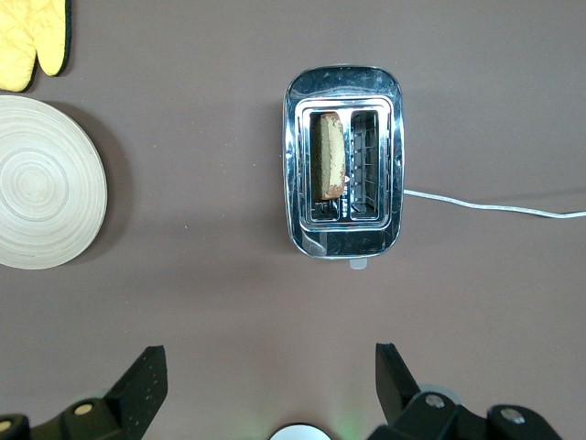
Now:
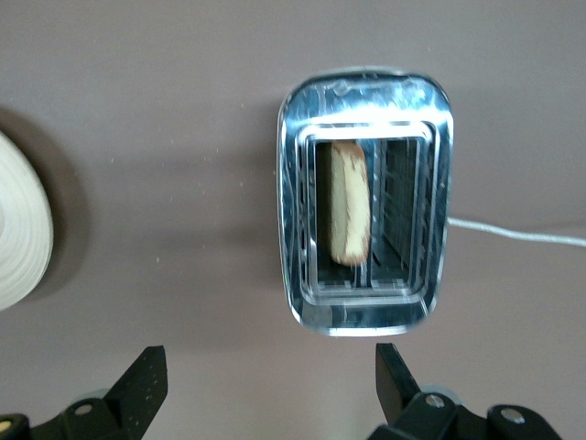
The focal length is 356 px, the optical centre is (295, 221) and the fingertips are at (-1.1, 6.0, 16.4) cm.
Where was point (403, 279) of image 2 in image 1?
[375, 216]
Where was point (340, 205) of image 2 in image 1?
[326, 153]
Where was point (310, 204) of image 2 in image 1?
[306, 158]
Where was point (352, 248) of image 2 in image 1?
[334, 180]
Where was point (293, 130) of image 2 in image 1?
[294, 103]
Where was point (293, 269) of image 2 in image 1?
[294, 204]
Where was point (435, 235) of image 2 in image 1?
[395, 179]
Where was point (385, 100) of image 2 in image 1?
[355, 84]
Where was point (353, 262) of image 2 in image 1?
[336, 194]
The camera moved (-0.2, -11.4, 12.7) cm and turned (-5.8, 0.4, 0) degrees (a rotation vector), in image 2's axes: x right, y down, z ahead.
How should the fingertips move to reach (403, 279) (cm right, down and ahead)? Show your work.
In image 1: (375, 216)
Lens distortion: small
Corrected for the turn = (375, 216) rotated by (5.8, -0.4, 0) degrees = (373, 180)
Disparity in y = 180 - 279 = -99 px
Pixels from centre = 180 - 221 = -41 px
Depth = (focal length · move down - pixels from centre · move ahead) / disparity = (356 · (-11.4) - (-41) · 12.7) / (-99) = (-4058.4 - (-520.7)) / (-99) = -3537.7 / (-99) = 35.7 cm
Right of the camera = (x - centre x) · depth / focal length = (403 - 295) · 35.7 / 356 = 10.8 cm
Down from the camera = (y - centre y) · depth / focal length = (279 - 221) · 35.7 / 356 = 5.8 cm
From the fingertips = (right, down, depth) - fingertips = (10.8, 5.8, 35.7) - (-1.1, 6.0, 16.4) = (11.9, -0.2, 19.3) cm
Between the fingers? no
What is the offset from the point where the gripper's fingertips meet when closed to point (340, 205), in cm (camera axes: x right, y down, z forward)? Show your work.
In image 1: (326, 153)
Lens distortion: small
Corrected for the turn = (326, 153) rotated by (5.8, -0.4, 0) degrees = (324, 115)
Disparity in y = 115 - 205 = -90 px
Pixels from centre = 115 - 221 = -106 px
Depth = (focal length · move down - pixels from centre · move ahead) / disparity = (356 · (-11.4) - (-106) · 12.7) / (-90) = (-4058.4 - (-1346.2)) / (-90) = -2712.2 / (-90) = 30.1 cm
Right of the camera = (x - centre x) · depth / focal length = (340 - 295) · 30.1 / 356 = 3.8 cm
Down from the camera = (y - centre y) · depth / focal length = (205 - 221) · 30.1 / 356 = -1.4 cm
From the fingertips = (right, down, depth) - fingertips = (3.8, -1.4, 30.1) - (-1.1, 6.0, 16.4) = (4.9, -7.4, 13.7) cm
Between the fingers? no
